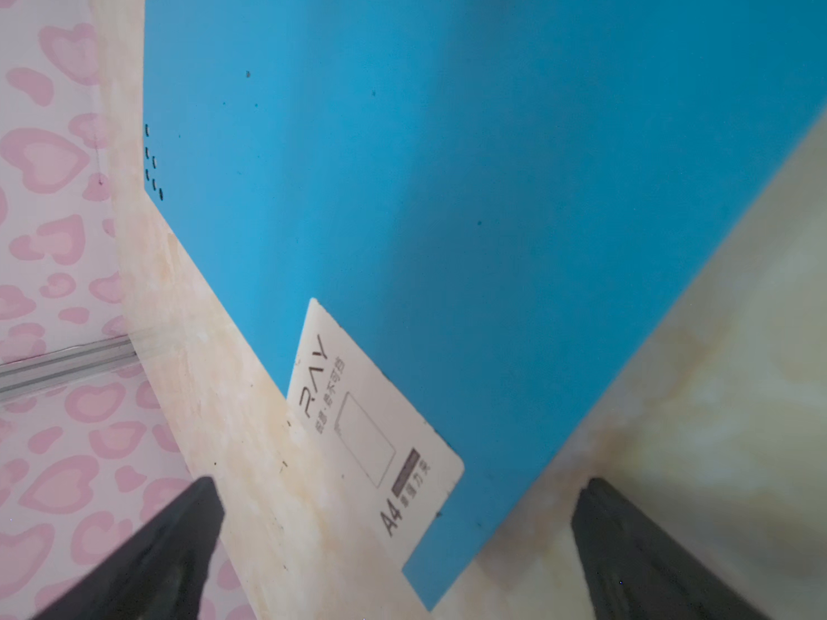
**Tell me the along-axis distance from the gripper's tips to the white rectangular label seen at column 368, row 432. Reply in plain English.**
That'd be 4 cm.

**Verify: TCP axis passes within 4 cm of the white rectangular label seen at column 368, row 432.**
yes

